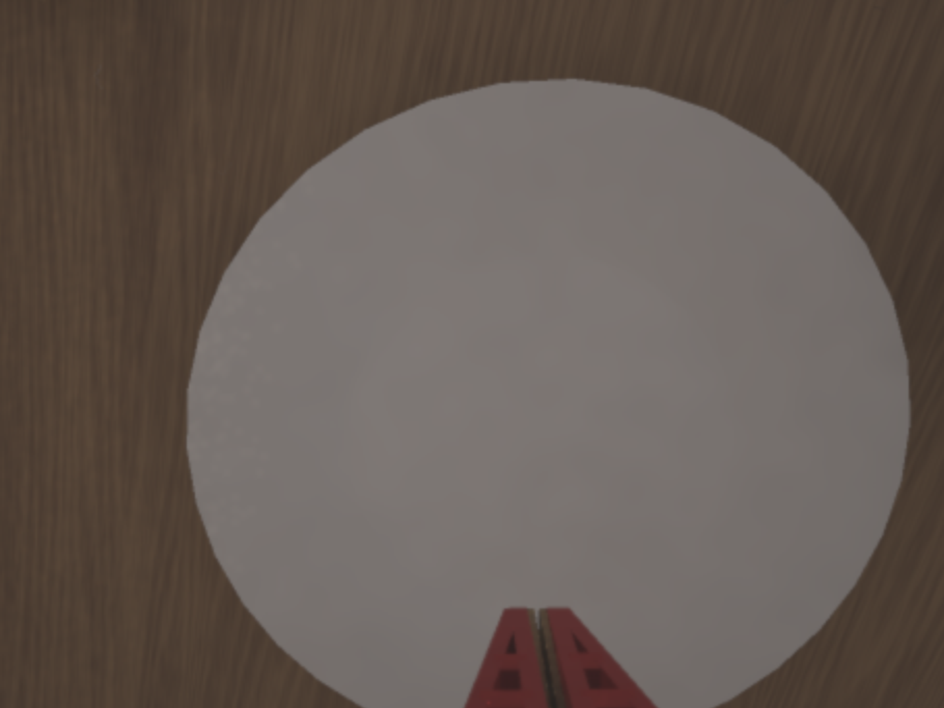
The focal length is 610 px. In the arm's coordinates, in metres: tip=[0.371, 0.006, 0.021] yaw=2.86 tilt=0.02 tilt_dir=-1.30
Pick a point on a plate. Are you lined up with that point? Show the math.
Plate: pixel (548, 399)
Spot straight below the gripper: (497, 382)
Offset right in the image ≈ 0.017 m
Offset up in the image ≈ -0.005 m
Image right, in the arm's axes = (cos(yaw), sin(yaw)) = (cos(2.86), sin(2.86)) = (-0.961, 0.278)
Image up, in the arm's axes = (-sin(yaw), cos(yaw)) = (-0.278, -0.961)
Move = offset right · image right + offset up · image up = 0.017 · (-0.961, 0.278) + (-0.005) · (-0.278, -0.961) = (-0.015, 0.010) m
Goal = tip + move = (0.371, 0.006) + (-0.015, 0.010) = (0.356, 0.016) m
Length of the move = √((-0.015)² + 0.010²) = 0.018 m
Lined up (within 0.02 m)? 0.018 < 0.02, so yes
